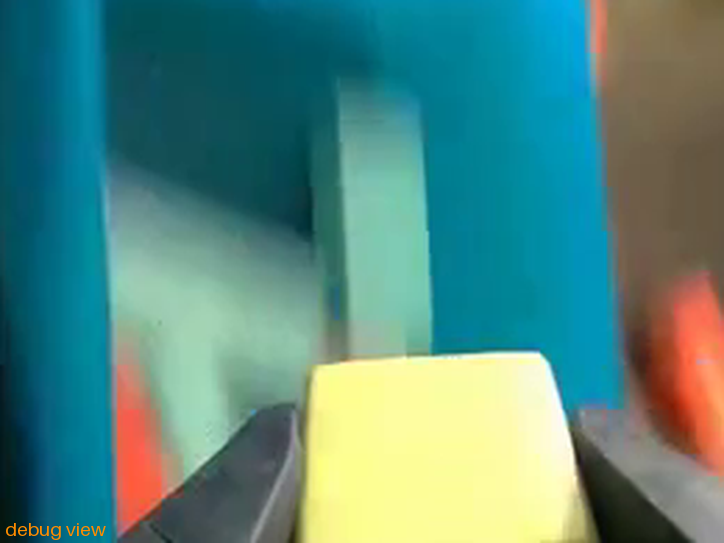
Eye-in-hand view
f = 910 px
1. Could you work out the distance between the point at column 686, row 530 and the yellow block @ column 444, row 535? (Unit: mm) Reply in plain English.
The actual distance between the point at column 686, row 530 and the yellow block @ column 444, row 535 is close to 21 millimetres.
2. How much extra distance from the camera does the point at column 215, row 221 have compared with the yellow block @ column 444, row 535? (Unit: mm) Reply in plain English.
In this image, the point at column 215, row 221 is behind the yellow block @ column 444, row 535 by roughly 132 millimetres.
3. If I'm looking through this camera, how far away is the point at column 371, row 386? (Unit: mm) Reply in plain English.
The depth of the point at column 371, row 386 is 101 millimetres.
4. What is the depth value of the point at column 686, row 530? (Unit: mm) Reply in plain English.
The z-distance from the camera to the point at column 686, row 530 is 72 millimetres.
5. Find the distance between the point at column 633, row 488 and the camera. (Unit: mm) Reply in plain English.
From where the picture was taken, the point at column 633, row 488 is about 81 millimetres away.
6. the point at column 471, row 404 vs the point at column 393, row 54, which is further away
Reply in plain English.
Checking the point at column 471, row 404 against the point at column 393, row 54, the farther from the camera turns out to be the point at column 393, row 54.
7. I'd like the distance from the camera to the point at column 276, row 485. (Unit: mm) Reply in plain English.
The point at column 276, row 485 sits 82 millimetres from the camera.
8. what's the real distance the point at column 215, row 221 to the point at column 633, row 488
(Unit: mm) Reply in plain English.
Measured point to point, the point at column 215, row 221 and the point at column 633, row 488 are 150 millimetres apart.
